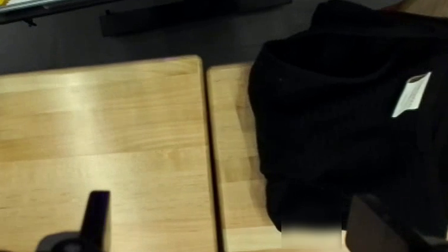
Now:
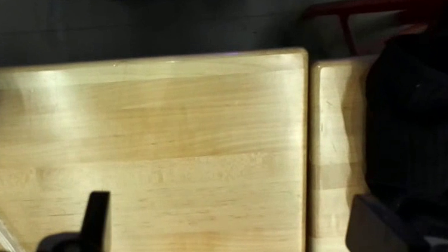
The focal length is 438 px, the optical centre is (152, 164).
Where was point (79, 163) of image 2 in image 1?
[10, 161]
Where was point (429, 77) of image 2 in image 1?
[288, 71]
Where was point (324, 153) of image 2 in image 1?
[224, 149]
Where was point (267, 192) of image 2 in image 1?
[175, 185]
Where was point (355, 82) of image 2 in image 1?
[244, 84]
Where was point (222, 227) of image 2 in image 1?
[137, 218]
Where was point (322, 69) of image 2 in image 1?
[214, 73]
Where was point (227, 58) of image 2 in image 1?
[130, 66]
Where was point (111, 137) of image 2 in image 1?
[35, 138]
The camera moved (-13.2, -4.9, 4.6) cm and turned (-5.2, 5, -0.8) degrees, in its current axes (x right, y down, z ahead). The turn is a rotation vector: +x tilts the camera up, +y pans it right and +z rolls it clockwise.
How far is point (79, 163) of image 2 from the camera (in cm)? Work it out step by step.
Same point in image 1: (10, 161)
Lens distortion: small
Without the rotation = (10, 161) rotated by (5.2, -5, 0.8) degrees = (-34, 118)
Shift in x = -34 - 79 = -113 px
Pixels from centre = -34 - 152 = -186 px
Depth = (focal length * move right - pixels from centre * move ahead) / shift = (438 * (-13.2) - (-186) * 4.6) / (-113) = (-5781.6 - (-855.6)) / (-113) = -4926 / (-113) = 43.6 cm
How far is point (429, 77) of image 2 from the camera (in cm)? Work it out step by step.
Same point in image 1: (288, 71)
Lens distortion: small
Without the rotation = (288, 71) rotated by (5.2, -5, 0.8) degrees = (251, 33)
Shift in x = 251 - 429 = -178 px
Pixels from centre = 251 - 152 = 99 px
Depth = (focal length * move right - pixels from centre * move ahead) / shift = (438 * (-13.2) - 99 * 4.6) / (-178) = (-5781.6 - 455.4) / (-178) = -6237 / (-178) = 35.0 cm
